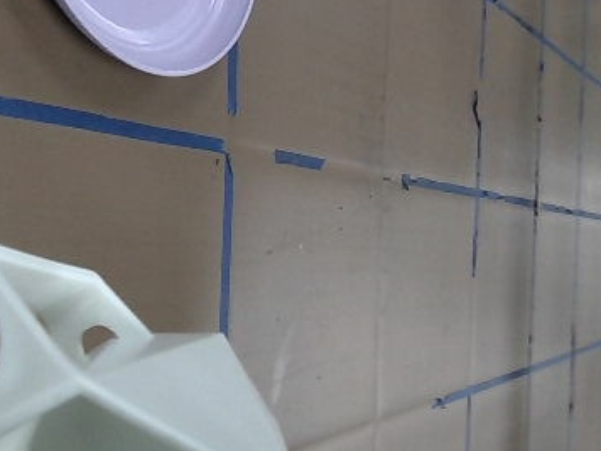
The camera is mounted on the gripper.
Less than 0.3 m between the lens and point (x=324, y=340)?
Nope.
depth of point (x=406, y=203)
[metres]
0.794
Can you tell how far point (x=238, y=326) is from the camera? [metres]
0.562
